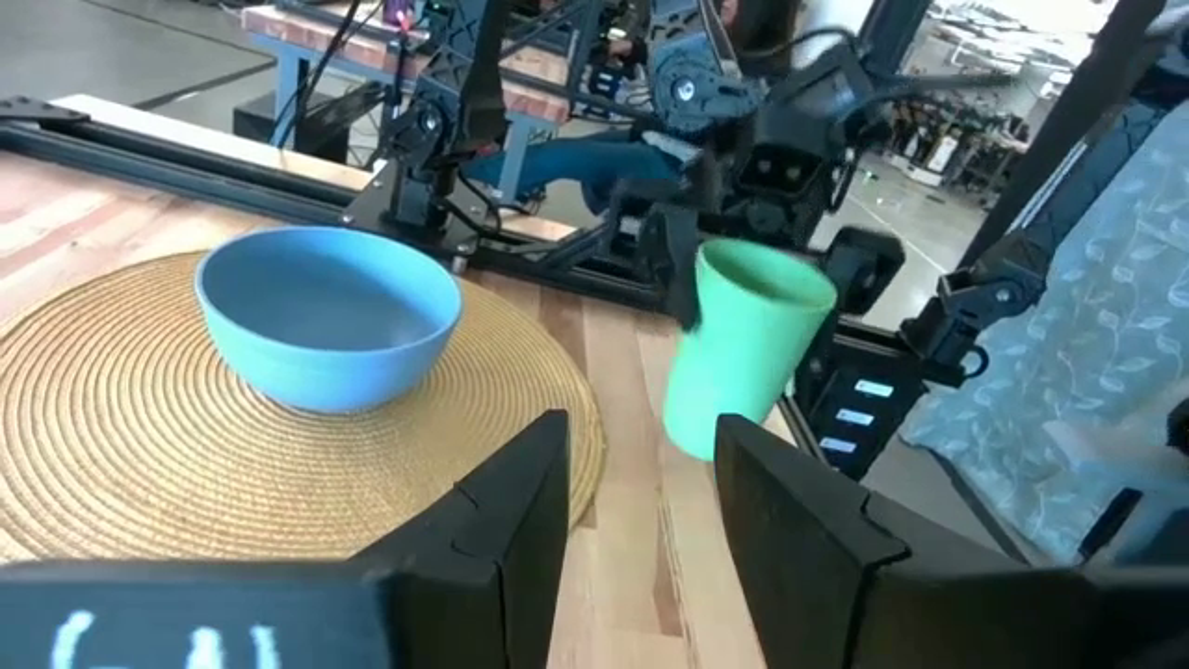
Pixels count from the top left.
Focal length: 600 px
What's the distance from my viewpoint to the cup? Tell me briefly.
Maybe 326 mm.

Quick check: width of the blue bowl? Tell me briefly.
Best guess: 144 mm.

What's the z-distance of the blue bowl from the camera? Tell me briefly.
Looks like 420 mm.

